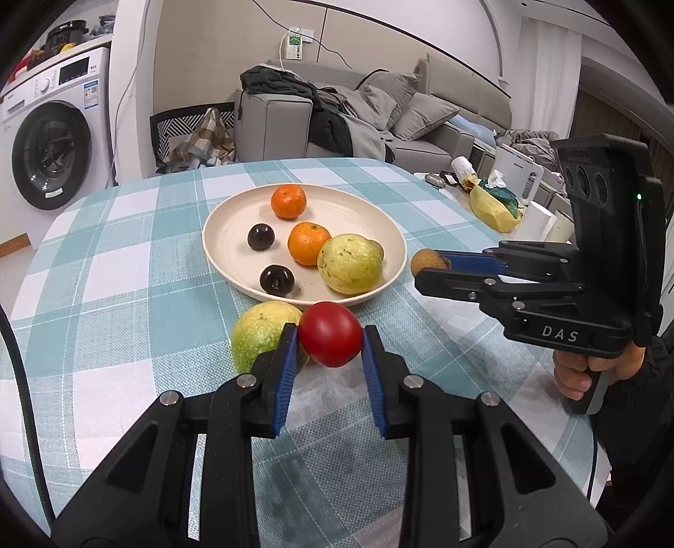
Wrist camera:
closest to cam between the yellow bag and the teal checked cloth?
A: the yellow bag B: the teal checked cloth
Answer: B: the teal checked cloth
Let me know whether the red tomato exceeds 1.1 centimetres in width.
A: Yes B: No
Answer: A: Yes
Which one is less deep in the scene, the red tomato or the cream plate?
A: the red tomato B: the cream plate
Answer: A: the red tomato
What is the true 3D distance from the teal checked cloth at pixel x=122, y=312 to the cream plate at pixel x=335, y=210?
A: 15 centimetres B: 26 centimetres
Answer: B: 26 centimetres
